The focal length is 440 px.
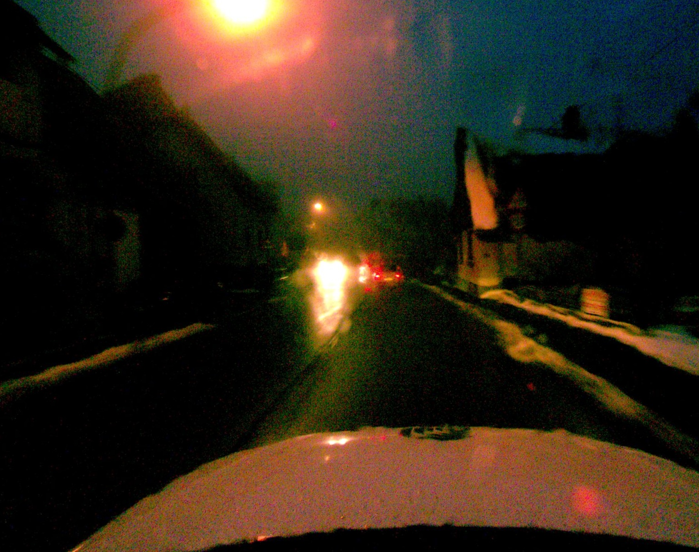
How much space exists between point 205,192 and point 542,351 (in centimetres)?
2142

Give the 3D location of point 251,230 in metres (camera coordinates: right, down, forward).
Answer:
(-4.95, -2.38, 24.22)

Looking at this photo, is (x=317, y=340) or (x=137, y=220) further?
(x=137, y=220)

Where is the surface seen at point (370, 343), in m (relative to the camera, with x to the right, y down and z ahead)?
(0.44, 1.25, 8.35)

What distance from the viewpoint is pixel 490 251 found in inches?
622

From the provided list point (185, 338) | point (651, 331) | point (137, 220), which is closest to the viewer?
point (651, 331)

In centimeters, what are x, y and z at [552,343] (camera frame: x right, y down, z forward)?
(332, 109, 675)

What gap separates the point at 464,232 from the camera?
64.6 feet

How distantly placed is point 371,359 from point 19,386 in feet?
15.5

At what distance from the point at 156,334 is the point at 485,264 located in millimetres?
10661

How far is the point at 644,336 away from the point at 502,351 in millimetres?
2282

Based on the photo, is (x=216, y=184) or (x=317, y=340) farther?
(x=216, y=184)

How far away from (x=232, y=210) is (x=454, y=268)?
41.1 feet

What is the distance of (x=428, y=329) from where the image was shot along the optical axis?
31.3ft

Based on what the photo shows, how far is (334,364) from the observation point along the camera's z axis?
6980 mm

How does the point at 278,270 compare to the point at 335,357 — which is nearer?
the point at 335,357

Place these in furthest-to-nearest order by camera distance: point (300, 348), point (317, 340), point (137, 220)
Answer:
point (137, 220)
point (317, 340)
point (300, 348)

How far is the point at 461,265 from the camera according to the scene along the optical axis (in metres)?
21.7

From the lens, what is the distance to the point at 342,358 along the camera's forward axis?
7.32 metres

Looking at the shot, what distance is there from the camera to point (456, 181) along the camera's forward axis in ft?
69.1

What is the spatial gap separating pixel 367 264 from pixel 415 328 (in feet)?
98.4

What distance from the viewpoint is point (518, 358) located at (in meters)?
6.60

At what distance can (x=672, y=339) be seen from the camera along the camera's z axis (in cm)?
611
